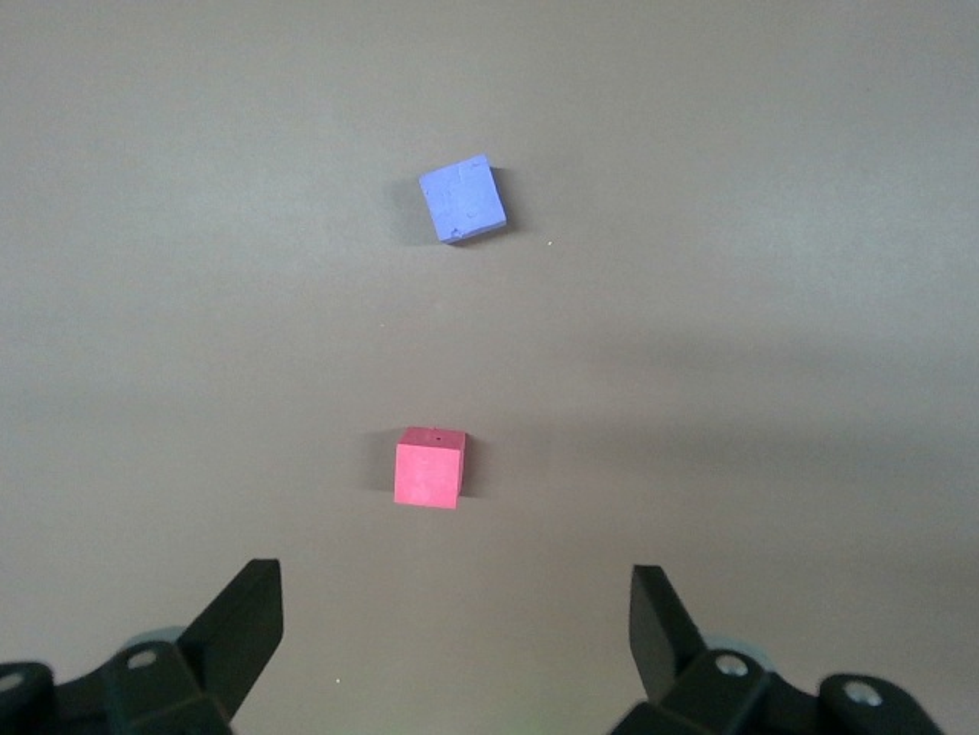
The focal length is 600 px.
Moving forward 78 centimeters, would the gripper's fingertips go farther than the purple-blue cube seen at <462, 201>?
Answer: Yep
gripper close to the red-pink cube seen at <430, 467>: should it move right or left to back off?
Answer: Right
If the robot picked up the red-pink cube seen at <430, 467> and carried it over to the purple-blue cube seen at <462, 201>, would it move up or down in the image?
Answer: Up
